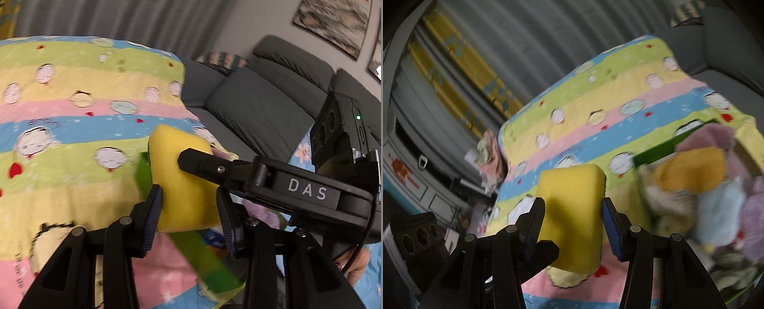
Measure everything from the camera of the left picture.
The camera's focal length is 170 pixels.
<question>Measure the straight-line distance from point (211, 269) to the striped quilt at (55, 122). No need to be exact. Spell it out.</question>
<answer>Forty-nine centimetres.</answer>
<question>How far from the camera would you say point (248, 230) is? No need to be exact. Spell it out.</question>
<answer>Seven centimetres.</answer>
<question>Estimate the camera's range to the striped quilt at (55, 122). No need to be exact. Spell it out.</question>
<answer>Thirty-four centimetres.</answer>
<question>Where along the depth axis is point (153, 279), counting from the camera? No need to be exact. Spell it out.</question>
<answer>Nineteen centimetres.</answer>
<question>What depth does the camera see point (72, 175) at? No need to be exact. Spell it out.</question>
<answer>Twenty-seven centimetres.</answer>
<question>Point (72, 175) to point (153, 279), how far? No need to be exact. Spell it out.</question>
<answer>Twenty-four centimetres.</answer>
